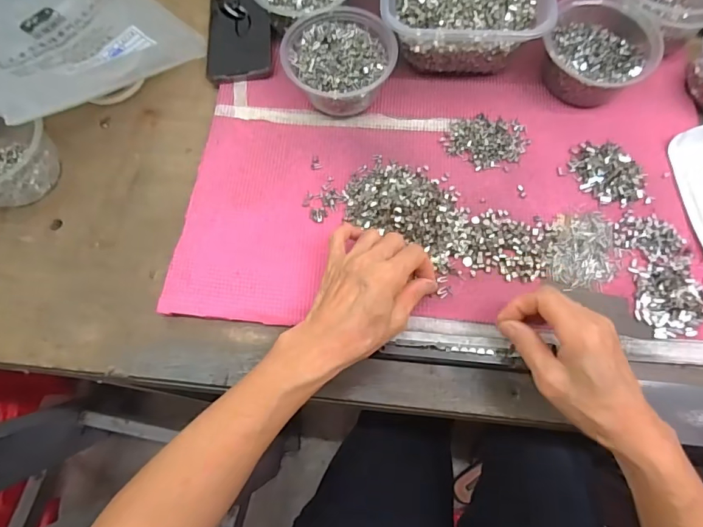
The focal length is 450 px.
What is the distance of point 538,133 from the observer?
465 mm

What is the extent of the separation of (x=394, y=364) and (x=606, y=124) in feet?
1.117

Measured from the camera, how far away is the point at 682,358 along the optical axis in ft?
1.228

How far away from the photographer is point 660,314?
38.5 cm

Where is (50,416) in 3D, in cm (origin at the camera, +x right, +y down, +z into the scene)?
(-53.6, 27.5, 83.8)

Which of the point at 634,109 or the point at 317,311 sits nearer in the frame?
the point at 317,311

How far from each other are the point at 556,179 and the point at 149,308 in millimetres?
420

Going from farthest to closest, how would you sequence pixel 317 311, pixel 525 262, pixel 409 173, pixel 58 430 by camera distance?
pixel 58 430 → pixel 409 173 → pixel 525 262 → pixel 317 311

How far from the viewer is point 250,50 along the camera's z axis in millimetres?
540

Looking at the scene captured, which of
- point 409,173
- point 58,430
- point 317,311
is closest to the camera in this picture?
point 317,311

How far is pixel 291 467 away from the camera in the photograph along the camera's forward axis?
1.017m

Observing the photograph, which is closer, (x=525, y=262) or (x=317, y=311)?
(x=317, y=311)

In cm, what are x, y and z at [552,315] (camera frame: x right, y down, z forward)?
(14.5, 3.8, 31.5)

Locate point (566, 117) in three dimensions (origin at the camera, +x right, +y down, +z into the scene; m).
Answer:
(0.234, -0.159, 0.473)

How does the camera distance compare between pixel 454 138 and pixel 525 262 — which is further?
pixel 454 138

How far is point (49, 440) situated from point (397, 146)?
83.8 centimetres

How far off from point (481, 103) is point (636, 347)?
0.295 meters

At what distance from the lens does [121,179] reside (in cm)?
48.5

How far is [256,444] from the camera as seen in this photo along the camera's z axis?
331 mm

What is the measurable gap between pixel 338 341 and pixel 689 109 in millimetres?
459

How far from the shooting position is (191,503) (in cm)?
30.8

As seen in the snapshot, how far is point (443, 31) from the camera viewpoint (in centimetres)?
46.4

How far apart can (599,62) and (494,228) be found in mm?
231
